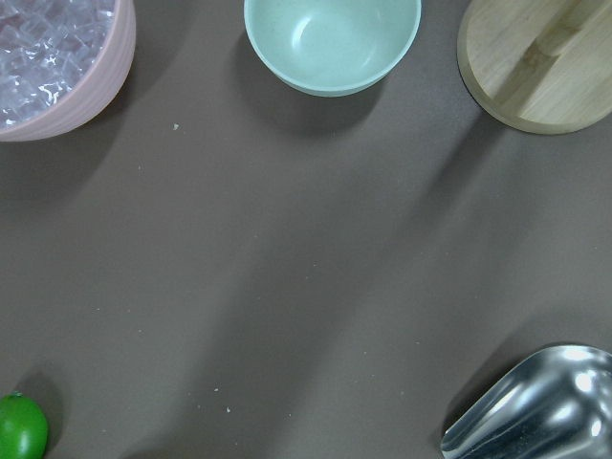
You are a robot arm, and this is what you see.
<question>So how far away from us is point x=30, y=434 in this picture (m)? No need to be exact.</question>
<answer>0.35 m</answer>
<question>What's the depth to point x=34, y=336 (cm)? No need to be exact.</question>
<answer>38 cm</answer>
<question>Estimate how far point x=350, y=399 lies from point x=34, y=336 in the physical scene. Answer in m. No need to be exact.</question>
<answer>0.27 m</answer>
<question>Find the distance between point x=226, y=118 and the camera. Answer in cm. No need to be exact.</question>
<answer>39 cm</answer>
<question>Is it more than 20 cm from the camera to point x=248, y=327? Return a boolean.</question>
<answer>true</answer>
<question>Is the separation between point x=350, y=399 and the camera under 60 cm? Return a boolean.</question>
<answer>true</answer>
